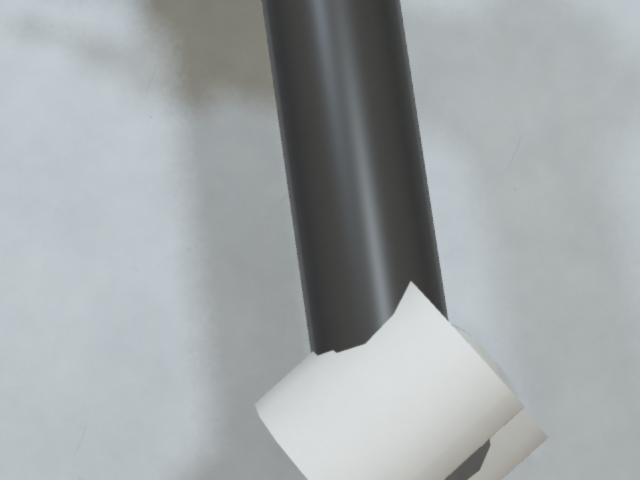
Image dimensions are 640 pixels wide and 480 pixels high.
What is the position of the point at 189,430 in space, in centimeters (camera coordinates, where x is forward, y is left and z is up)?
(105.3, 8.8, -12.8)

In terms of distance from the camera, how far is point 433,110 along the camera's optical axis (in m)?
1.047

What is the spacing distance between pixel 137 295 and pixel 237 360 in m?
0.080

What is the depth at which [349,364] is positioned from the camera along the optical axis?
671 millimetres

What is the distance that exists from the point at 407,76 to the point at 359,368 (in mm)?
137

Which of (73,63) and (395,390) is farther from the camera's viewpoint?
(73,63)

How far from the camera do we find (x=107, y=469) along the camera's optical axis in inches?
41.46

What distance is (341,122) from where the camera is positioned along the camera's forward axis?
2.245ft

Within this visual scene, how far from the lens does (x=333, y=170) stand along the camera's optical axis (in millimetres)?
683

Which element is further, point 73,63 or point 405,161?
point 73,63

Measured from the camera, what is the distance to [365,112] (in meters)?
0.685

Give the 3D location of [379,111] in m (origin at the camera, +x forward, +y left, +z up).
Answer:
(0.688, -0.026, 0.057)

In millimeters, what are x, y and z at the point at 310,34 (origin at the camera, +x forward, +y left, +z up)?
(692, 4, 91)

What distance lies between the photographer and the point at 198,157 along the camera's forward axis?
1048 mm

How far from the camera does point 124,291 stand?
1050 millimetres

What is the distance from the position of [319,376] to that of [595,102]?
44.1 cm

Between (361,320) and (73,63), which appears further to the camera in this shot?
(73,63)

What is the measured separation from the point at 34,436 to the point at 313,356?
0.414m

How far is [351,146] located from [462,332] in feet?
1.180

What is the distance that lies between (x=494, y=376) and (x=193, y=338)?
0.420 meters

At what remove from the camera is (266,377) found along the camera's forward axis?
3.451ft
